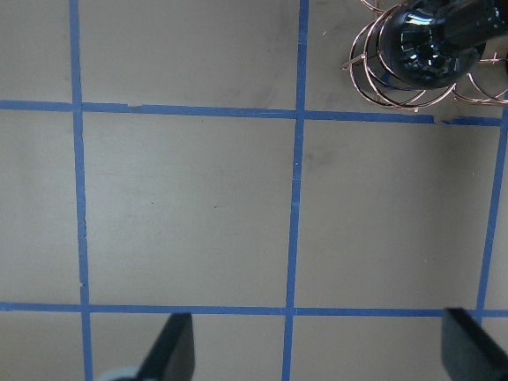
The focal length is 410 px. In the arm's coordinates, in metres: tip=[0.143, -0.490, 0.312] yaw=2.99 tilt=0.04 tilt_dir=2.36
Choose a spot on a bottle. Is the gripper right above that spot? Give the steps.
Bottle: pixel (429, 43)
Going straight down, the gripper lands at: (286, 187)
Error right in the image ≈ 0.093 m
Error up in the image ≈ 0.128 m
Image right, in the arm's axes = (cos(yaw), sin(yaw)) = (cos(2.99), sin(2.99)) = (-0.989, 0.151)
Image up, in the arm's axes = (-sin(yaw), cos(yaw)) = (-0.151, -0.989)
Move = error right × image right + error up × image up = 0.093 × (-0.989, 0.151) + 0.128 × (-0.151, -0.989) = (-0.111, -0.113) m
Target = tip + move = (0.143, -0.490) + (-0.111, -0.113) = (0.032, -0.603) m
Length of the move = √((-0.111)² + (-0.113)²) = 0.158 m
Lined up (within 0.02 m)? 0.158 ≥ 0.02, so no
